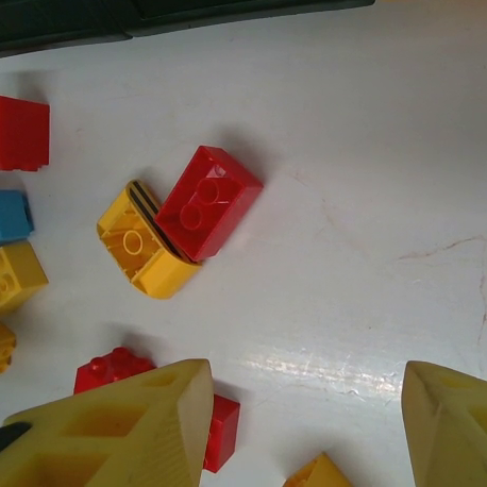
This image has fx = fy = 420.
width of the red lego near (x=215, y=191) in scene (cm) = 3.6
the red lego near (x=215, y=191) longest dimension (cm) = 5.2
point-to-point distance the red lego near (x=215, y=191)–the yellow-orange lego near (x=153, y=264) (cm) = 5.4
